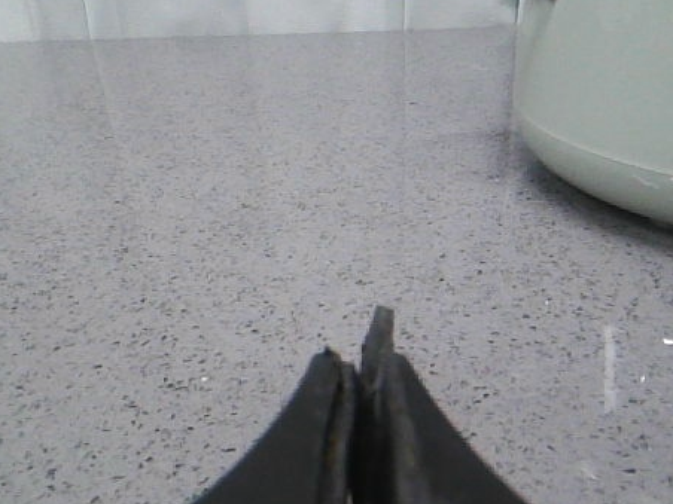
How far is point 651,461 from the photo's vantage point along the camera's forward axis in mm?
199

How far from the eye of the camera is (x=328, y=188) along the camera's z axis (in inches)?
15.19

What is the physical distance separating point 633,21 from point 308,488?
262mm

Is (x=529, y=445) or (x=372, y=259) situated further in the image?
(x=372, y=259)

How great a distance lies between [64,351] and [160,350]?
34 mm

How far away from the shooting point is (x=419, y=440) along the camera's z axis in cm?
8.9

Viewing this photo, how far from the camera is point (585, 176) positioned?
12.62 inches

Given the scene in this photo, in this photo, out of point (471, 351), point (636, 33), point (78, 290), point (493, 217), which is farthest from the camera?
point (493, 217)

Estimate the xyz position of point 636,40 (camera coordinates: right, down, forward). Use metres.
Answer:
(0.117, -0.083, 0.281)

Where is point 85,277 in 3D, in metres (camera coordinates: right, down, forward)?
(-0.105, 0.011, 0.313)

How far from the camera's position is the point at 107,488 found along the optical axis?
0.205 m

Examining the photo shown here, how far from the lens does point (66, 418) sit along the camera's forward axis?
0.232 m

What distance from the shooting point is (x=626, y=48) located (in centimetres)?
28.5

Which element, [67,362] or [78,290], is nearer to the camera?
[67,362]

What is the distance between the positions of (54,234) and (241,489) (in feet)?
0.998

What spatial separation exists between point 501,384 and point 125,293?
154mm

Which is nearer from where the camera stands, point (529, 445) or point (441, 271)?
point (529, 445)

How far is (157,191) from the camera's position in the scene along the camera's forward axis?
0.395 meters

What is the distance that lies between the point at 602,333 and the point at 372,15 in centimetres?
56.5

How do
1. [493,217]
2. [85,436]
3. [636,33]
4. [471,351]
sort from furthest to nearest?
[493,217]
[636,33]
[471,351]
[85,436]

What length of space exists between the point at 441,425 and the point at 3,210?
343 mm

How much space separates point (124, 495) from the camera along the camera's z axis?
0.202 meters

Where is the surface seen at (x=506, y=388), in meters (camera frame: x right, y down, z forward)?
(0.054, 0.043, 0.230)
